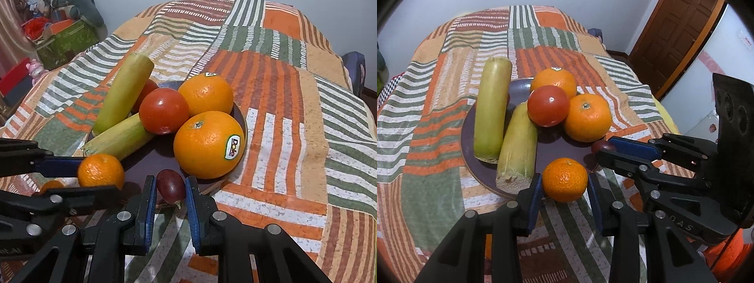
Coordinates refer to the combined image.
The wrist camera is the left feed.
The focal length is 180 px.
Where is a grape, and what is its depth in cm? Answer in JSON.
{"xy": [171, 186], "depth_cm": 11.6}
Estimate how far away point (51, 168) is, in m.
0.122
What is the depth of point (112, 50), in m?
0.408
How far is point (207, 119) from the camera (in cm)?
14.4
